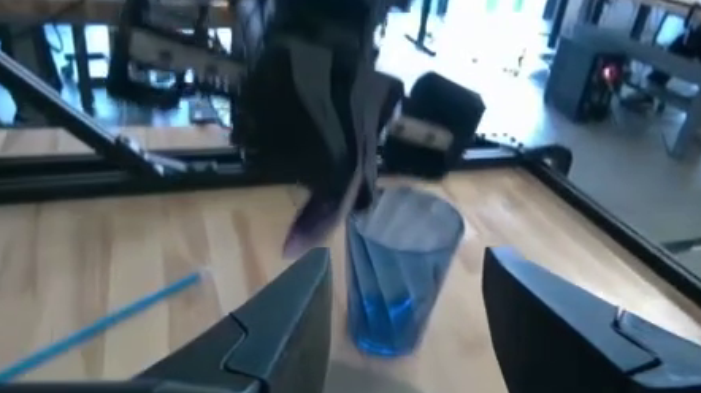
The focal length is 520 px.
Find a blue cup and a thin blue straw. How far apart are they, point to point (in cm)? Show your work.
Blue cup: pixel (392, 267), depth ~ 35.9 cm
Thin blue straw: pixel (64, 346), depth ~ 38.0 cm
Offset across the image ~ 24.9 cm
Depth offset = 38.0 - 35.9 = 2.1 cm
Total distance = sqrt(offset across the image**2 + depth offset**2) = sqrt(24.9**2 + 2.1**2) = 25.0 cm
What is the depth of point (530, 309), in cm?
8.4
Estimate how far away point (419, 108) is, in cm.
28.5
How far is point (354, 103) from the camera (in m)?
0.223
